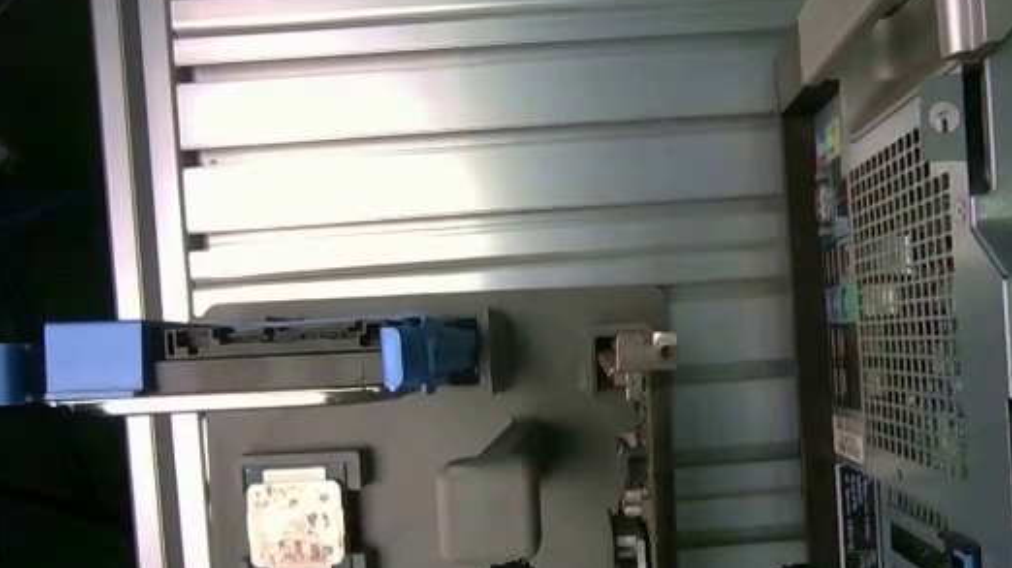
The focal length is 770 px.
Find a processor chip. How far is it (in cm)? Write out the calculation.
Location: (297, 528)
Endpoints: (246, 525), (343, 521)
Size in pixels = √((343 − 246)² + (525 − 521)²) = 97 px
True size ≈ 4.4 cm
Distance from the camera = focal length × true size ÷ size in pixels = 770 × 4.4 ÷ 97 = 34.9 cm
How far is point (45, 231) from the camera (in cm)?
117.9
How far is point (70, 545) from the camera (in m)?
1.180
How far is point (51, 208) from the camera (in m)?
1.180
